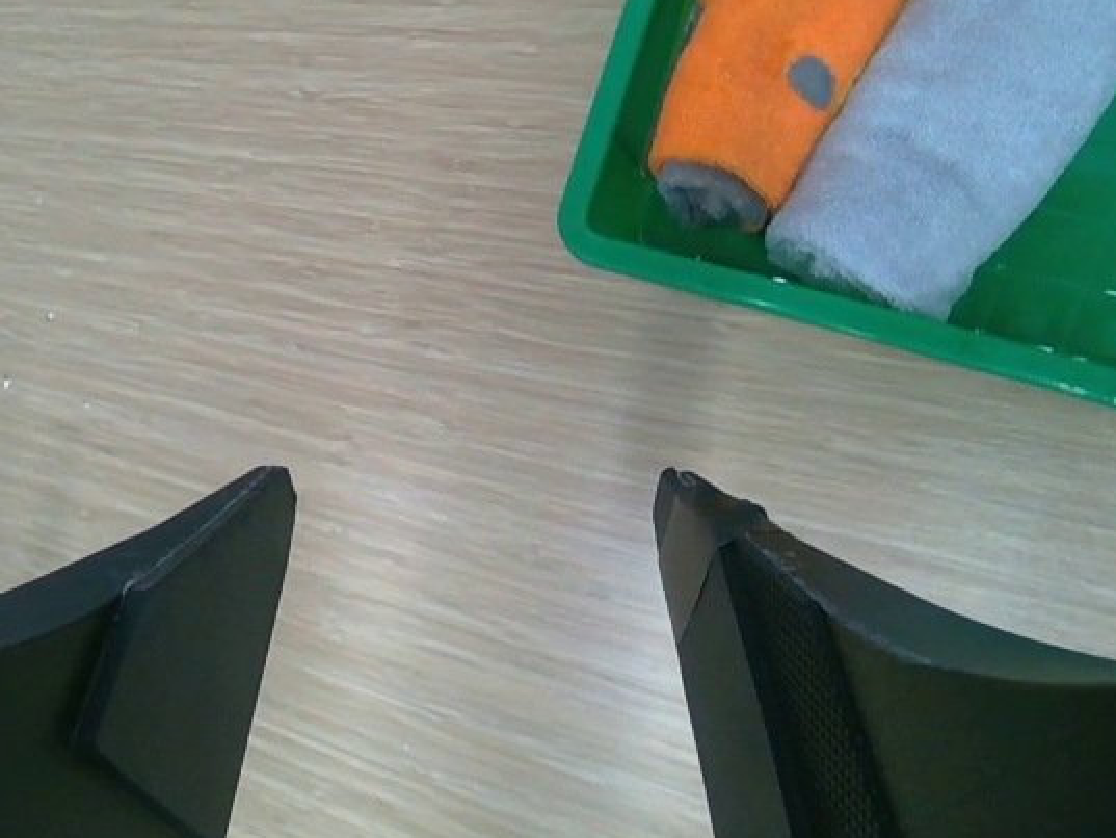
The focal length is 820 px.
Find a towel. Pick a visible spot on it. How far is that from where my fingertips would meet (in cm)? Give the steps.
Where the fingertips would meet: at (469, 488), depth ≈ 14.9 cm
Towel: at (1019, 36), depth ≈ 25.6 cm
Forward = object depth − fingertip depth = 25.6 − 14.9 = 10.7 cm
Right of the fingertips ≈ 17.3 cm
Down from the fingertips ≈ -13.0 cm
Total distance = √(forward² + right² + down²) = √(10.7² + 17.3² + (-13.0)²) = 24.1 cm
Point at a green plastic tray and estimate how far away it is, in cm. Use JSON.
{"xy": [1052, 317], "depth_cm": 30.0}
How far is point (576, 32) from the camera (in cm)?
37.2
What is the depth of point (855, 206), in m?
0.269
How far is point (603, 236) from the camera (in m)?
0.303
